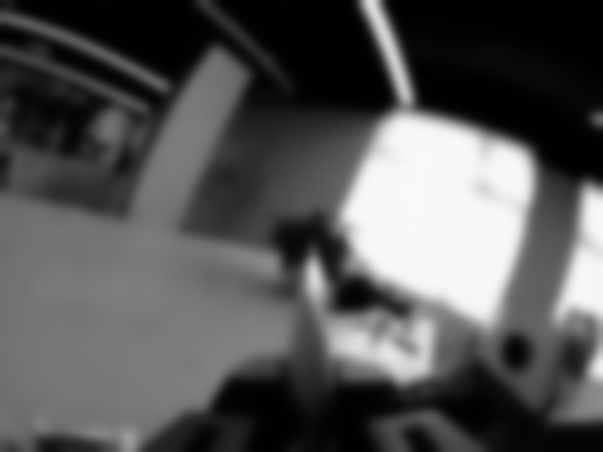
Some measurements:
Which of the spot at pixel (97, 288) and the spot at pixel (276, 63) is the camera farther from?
the spot at pixel (276, 63)
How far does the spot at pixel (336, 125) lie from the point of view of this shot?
about 2.56 meters
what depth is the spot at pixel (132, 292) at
about 0.42 meters
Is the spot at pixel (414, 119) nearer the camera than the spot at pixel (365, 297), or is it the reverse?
the spot at pixel (365, 297)
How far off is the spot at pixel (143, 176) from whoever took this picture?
about 2.15 meters
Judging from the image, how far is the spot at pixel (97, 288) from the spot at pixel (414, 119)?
about 2.72 meters
